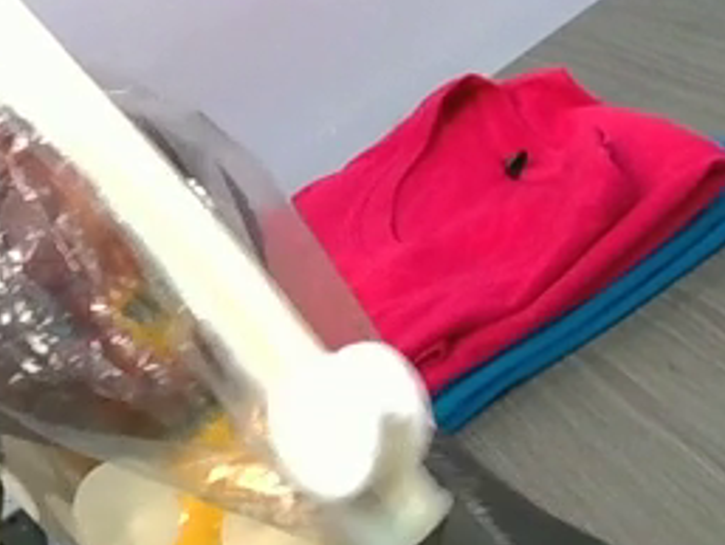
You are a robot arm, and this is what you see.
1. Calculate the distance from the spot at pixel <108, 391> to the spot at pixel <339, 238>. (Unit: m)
0.467
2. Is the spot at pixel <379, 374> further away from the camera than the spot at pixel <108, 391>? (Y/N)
N
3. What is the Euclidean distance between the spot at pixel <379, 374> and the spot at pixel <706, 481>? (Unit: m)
0.315
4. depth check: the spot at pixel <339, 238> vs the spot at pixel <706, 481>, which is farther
spot at pixel <339, 238>
